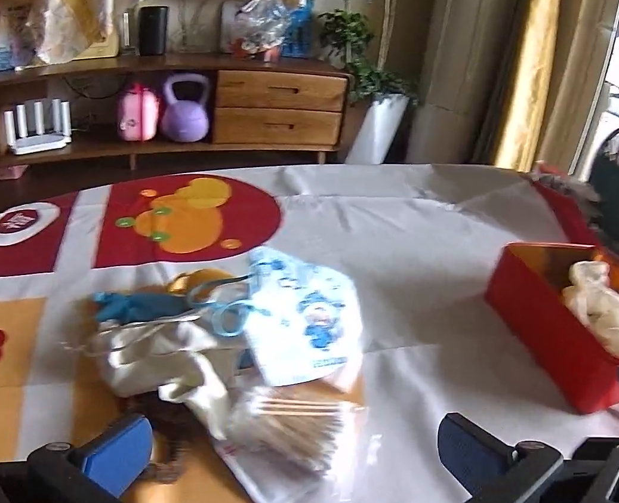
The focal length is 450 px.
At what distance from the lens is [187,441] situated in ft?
0.823

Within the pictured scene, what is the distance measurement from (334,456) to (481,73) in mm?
1837

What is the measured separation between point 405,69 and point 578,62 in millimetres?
778

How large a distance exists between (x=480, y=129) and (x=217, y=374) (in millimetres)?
1860

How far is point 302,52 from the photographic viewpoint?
1.841 metres

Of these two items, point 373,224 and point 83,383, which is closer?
point 83,383

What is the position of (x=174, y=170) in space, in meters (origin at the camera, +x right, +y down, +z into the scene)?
(-0.527, -0.326, 1.688)

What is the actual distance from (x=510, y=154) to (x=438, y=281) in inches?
58.91

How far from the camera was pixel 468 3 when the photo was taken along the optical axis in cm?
155.8

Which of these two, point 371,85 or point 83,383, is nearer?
point 83,383

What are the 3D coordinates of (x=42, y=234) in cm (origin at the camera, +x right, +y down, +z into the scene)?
(-29.3, -2.7, 43.1)

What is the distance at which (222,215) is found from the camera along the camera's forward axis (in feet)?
1.679

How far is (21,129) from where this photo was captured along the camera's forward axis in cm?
145.2

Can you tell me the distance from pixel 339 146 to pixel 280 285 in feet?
5.366

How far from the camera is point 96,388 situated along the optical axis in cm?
27.7

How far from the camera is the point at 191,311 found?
292mm

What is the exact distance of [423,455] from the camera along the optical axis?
0.270 m

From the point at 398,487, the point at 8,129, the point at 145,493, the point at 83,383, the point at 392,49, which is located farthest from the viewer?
the point at 392,49

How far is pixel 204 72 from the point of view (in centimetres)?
154.6

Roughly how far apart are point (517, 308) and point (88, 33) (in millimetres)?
1742

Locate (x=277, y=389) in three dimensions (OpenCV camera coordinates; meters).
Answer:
(-0.020, 0.087, 0.273)

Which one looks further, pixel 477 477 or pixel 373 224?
pixel 373 224

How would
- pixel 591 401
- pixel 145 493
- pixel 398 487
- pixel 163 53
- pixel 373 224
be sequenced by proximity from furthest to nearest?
pixel 163 53, pixel 373 224, pixel 591 401, pixel 398 487, pixel 145 493
